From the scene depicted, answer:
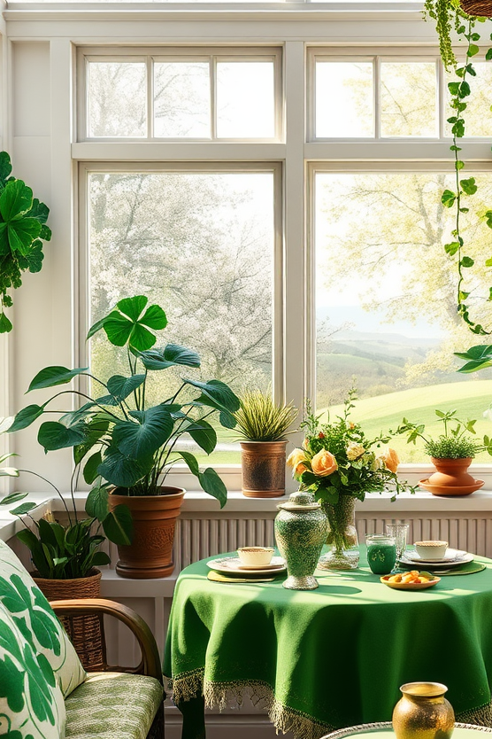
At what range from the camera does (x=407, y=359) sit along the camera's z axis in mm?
4636

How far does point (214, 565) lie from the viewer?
11.1 feet

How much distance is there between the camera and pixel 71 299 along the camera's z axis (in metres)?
4.66

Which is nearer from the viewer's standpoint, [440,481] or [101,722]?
[101,722]

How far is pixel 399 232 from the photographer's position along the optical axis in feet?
15.2

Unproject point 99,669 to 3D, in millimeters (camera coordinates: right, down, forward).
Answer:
(-449, 918, 3457)

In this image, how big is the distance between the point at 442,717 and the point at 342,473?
107 centimetres

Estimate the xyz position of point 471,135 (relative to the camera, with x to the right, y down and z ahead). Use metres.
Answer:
(0.91, -0.94, 4.58)

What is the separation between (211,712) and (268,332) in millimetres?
1528

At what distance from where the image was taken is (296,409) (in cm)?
459

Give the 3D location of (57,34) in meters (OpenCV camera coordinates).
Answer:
(-0.74, -1.32, 4.62)

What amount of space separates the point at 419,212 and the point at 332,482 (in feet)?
5.48

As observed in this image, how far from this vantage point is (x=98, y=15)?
181 inches

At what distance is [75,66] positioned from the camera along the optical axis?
4721mm

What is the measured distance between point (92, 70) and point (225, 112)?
57 centimetres

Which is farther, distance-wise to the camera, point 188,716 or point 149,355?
point 149,355

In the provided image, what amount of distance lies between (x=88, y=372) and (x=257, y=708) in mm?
1465

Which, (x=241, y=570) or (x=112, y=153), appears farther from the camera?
(x=112, y=153)

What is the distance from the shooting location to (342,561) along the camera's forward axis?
3.46 m

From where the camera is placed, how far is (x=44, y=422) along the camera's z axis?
4194 millimetres

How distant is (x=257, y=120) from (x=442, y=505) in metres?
1.72
